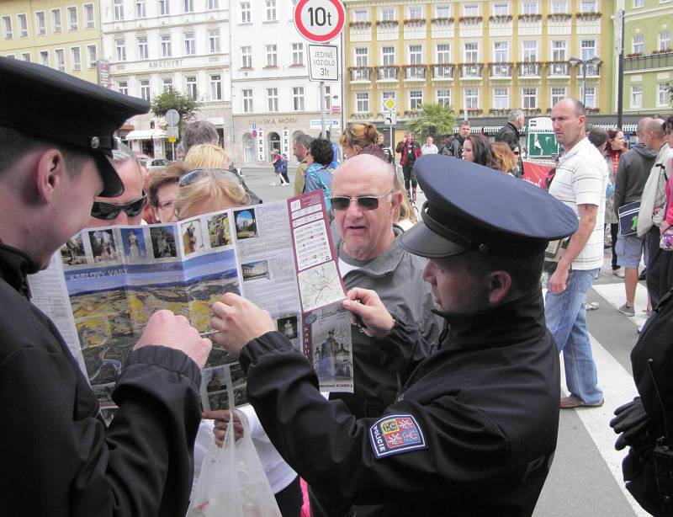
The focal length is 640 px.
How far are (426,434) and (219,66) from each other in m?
55.5

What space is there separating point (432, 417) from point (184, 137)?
5.96m

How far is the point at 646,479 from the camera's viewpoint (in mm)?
2125

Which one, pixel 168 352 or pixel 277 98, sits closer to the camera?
pixel 168 352

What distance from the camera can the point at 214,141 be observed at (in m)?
6.29

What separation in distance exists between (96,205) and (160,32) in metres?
57.5

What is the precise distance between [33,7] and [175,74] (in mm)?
14998

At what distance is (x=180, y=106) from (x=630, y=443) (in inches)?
1571

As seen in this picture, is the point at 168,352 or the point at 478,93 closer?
the point at 168,352

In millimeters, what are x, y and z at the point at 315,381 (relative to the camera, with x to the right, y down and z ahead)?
(-52, 299, 1542)

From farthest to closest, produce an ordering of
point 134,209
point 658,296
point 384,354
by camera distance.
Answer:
point 658,296, point 134,209, point 384,354

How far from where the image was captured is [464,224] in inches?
59.7

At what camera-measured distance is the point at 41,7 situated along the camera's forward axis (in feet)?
186

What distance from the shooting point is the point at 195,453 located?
7.22ft

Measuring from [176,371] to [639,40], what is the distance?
55.0m

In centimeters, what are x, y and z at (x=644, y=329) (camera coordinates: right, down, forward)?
(107, 25, 220)

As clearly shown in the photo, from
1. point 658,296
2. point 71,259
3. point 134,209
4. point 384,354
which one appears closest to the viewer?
point 71,259

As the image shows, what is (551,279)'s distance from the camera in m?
4.66

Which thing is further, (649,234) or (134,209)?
(649,234)

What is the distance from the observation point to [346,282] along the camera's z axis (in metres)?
2.62

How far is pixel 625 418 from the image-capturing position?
2.21 m

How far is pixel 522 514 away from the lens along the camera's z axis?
1.50 meters

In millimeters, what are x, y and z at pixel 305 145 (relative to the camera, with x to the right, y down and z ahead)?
(-460, -1696, 9523)
